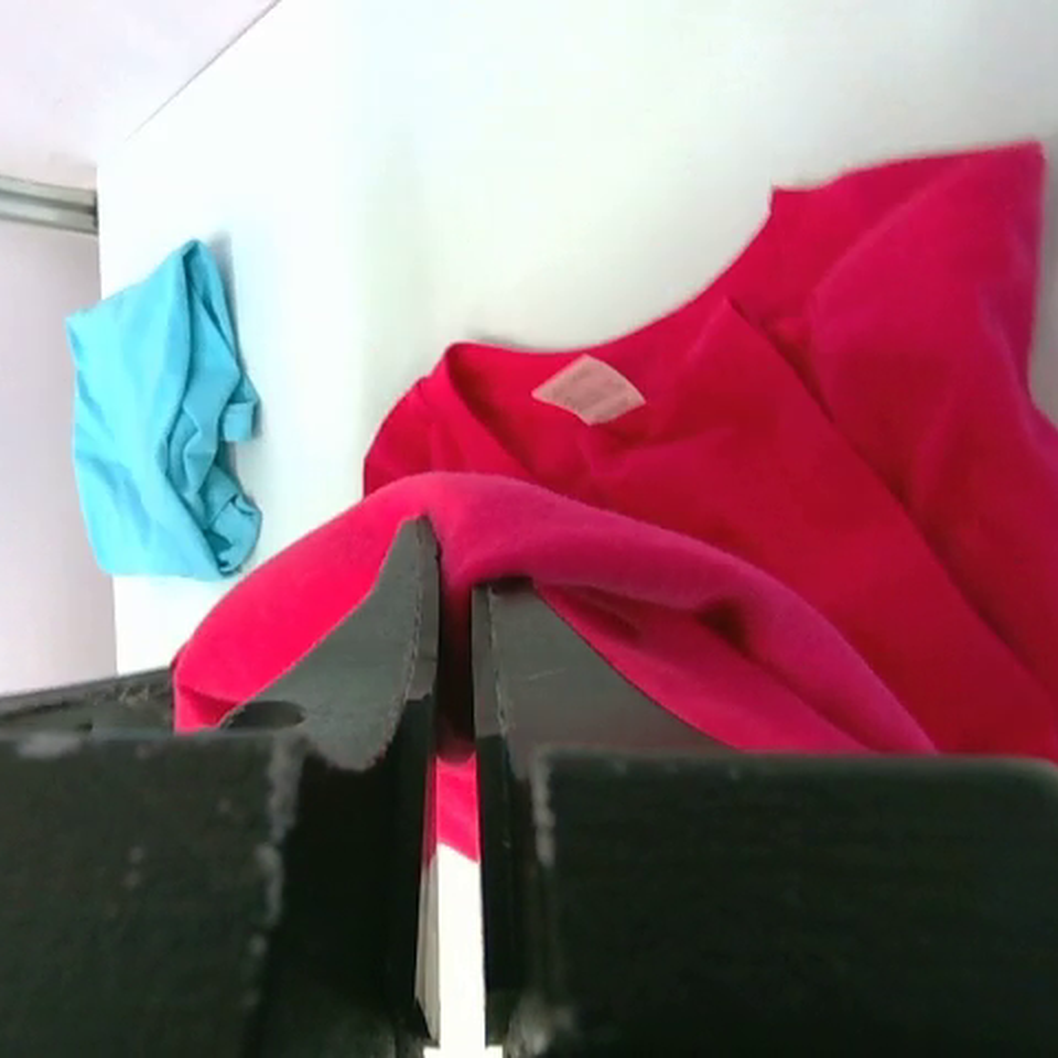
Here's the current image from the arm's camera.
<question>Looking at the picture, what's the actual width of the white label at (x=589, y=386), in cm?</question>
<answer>2.1 cm</answer>
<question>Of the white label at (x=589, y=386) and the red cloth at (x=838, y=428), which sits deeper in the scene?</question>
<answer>the white label</answer>
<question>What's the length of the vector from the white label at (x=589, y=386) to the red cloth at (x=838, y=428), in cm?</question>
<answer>9.5 cm</answer>
